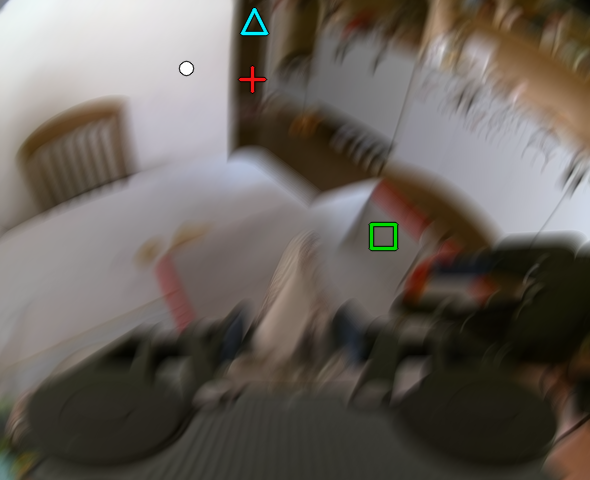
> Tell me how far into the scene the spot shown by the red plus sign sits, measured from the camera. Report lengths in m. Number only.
2.638
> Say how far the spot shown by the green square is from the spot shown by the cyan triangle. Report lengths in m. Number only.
2.931
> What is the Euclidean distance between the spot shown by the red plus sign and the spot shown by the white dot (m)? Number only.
2.045
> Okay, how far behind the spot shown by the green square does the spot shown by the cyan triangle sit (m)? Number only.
1.756
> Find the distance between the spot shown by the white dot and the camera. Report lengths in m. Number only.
0.916
